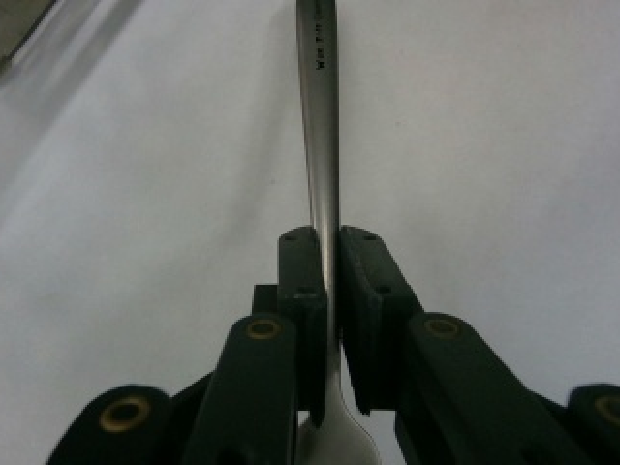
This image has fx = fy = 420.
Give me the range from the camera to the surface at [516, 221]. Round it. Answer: 15 centimeters
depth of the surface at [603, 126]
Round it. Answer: 16 centimeters
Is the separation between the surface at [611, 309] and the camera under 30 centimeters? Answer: yes
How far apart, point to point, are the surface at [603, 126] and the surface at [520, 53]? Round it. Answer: 4 centimeters
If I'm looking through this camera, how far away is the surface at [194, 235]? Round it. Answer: 14 centimeters
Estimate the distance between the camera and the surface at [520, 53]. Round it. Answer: 16 centimeters
